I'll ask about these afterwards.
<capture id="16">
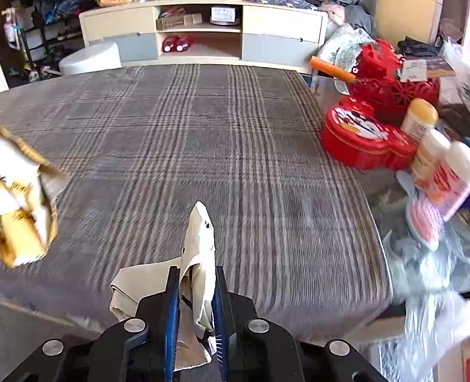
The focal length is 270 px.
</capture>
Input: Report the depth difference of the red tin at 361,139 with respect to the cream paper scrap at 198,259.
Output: Roughly 0.226m farther from the camera.
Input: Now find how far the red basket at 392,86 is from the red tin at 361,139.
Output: Best guess: 0.153m.
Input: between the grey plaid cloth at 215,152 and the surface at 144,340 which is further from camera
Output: The grey plaid cloth at 215,152.
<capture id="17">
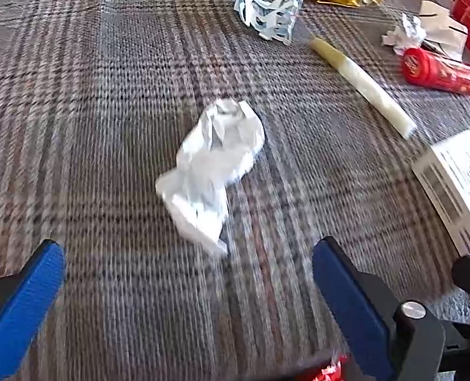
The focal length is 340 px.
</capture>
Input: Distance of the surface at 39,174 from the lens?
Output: The camera is 0.150m from the surface at 39,174.
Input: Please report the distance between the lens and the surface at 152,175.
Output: 0.163m.
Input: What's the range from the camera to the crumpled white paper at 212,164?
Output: It's about 0.157m away.
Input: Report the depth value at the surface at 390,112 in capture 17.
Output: Roughly 0.210m.
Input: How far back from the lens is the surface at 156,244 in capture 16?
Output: 0.240m, roughly.
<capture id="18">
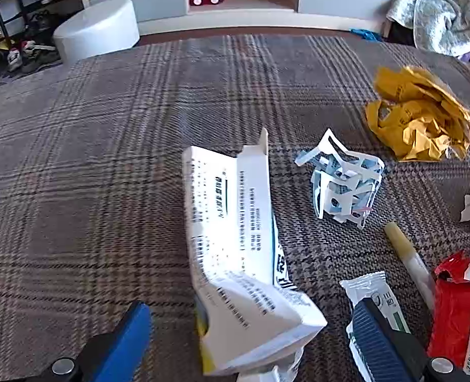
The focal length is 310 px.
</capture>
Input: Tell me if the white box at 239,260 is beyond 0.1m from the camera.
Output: yes
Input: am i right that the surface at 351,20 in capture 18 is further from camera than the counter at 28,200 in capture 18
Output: yes
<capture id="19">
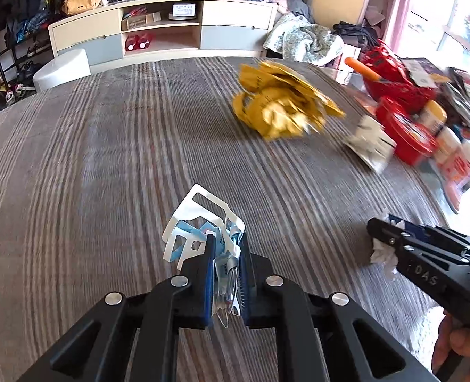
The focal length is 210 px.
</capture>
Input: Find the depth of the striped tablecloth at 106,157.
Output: Roughly 0.195m.
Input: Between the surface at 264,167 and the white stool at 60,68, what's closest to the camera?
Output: The surface at 264,167 sits closer.
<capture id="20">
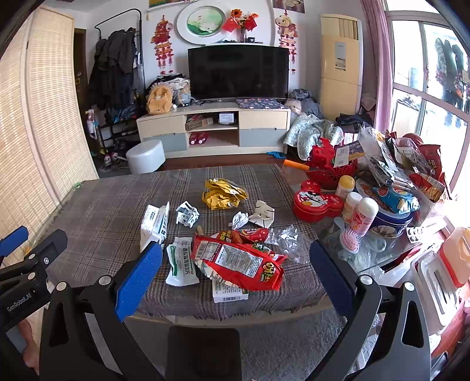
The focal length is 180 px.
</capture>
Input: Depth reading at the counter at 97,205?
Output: It's roughly 0.550m from the lens.
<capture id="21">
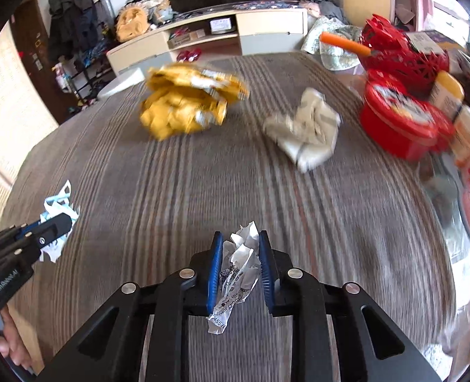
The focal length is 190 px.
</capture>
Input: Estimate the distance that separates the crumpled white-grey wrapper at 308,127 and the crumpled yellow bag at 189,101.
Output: approx 0.120m
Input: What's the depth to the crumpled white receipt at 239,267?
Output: That's 0.108m.
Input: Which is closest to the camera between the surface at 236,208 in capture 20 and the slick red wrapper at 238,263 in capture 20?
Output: It's the slick red wrapper at 238,263 in capture 20.
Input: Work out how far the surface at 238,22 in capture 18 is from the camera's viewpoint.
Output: Roughly 1.321m from the viewpoint.
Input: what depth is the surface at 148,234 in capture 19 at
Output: I'd say 0.159m.
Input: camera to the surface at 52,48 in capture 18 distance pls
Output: Somewhere near 1.266m.
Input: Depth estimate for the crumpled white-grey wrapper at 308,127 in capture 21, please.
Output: The depth is 0.151m.
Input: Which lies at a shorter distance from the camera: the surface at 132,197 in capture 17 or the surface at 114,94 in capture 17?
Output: It's the surface at 132,197 in capture 17.
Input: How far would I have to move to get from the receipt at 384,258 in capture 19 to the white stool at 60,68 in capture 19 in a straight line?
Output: The distance is about 1.301m.
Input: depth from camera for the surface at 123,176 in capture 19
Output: Around 0.185m.
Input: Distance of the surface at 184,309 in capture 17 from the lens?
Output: 0.136m from the camera.
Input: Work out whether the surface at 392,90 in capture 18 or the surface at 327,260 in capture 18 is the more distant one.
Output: The surface at 392,90 in capture 18 is further.
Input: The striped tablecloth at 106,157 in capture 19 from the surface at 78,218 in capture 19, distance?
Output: Looks like 0.073m.
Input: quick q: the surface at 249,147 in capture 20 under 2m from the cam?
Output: yes
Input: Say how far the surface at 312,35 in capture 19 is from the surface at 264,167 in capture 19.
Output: It's about 1.594m.
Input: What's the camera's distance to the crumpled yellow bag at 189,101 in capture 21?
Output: The camera is 0.180m from the crumpled yellow bag at 189,101 in capture 21.
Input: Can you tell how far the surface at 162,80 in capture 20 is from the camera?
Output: I'd say 1.534m.
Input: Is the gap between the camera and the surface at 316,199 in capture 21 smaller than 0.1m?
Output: no
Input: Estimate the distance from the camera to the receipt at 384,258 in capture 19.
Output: The camera is 0.161m from the receipt at 384,258 in capture 19.
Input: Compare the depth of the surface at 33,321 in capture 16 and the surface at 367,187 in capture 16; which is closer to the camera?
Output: The surface at 367,187 in capture 16, I think.
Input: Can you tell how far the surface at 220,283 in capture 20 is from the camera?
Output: 0.311m or so.
